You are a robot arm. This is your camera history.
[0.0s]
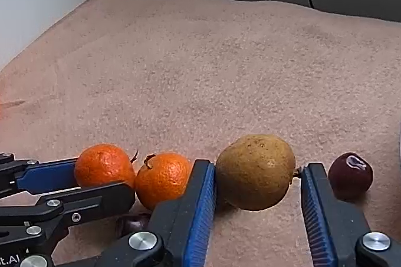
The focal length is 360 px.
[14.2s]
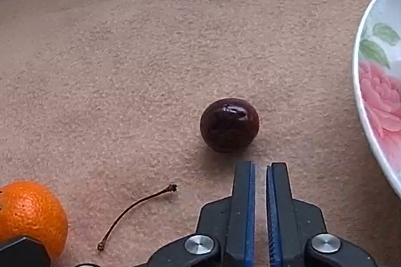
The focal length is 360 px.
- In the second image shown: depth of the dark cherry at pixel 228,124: 14.1 cm.
